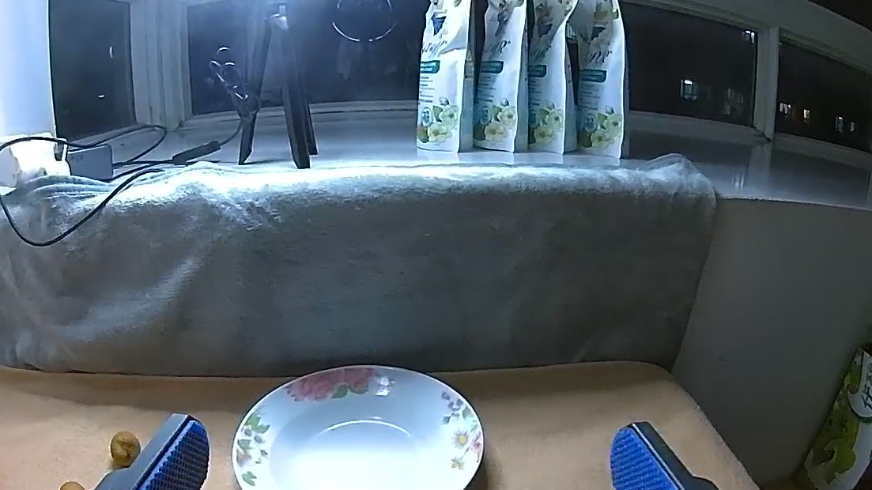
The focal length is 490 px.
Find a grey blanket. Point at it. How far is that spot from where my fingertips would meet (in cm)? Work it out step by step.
Where the fingertips would meet: pixel (408, 421), depth: about 12.9 cm
Grey blanket: pixel (462, 265), depth: about 38.8 cm
Ahead = object depth - fingertip depth = 38.8 - 12.9 = 25.9 cm
Right of the fingertips: about 4.5 cm
Down from the fingertips: about -5.4 cm
Straight-line distance = sqrt(ahead^2 + right^2 + down^2) = sqrt(25.9^2 + 4.5^2 + (-5.4)^2) = 26.8 cm
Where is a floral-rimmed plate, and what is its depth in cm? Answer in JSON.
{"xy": [347, 454], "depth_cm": 35.8}
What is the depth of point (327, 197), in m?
0.366
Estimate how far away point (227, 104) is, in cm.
108.3
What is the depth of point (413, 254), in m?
0.383
